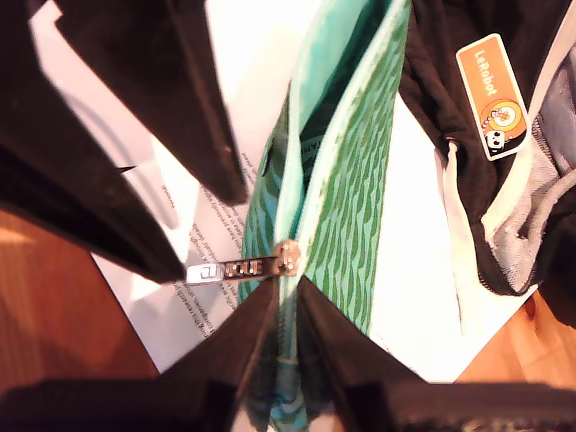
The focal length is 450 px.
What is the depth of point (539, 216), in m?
0.331
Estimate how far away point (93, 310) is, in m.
0.220
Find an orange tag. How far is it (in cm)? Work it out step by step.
Position in the image: (496, 101)
Opposite edges: (477, 41), (512, 153)
Size in pixels = sqrt((512 - 477)^2 + (153 - 41)^2) = 117 px
True size ≈ 9.9 cm
Distance from the camera = focal length * true size / size in pixels = 450 * 9.9 / 117 = 38.1 cm
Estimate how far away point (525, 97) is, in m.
0.360
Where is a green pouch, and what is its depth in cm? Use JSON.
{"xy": [318, 192], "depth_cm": 13.4}
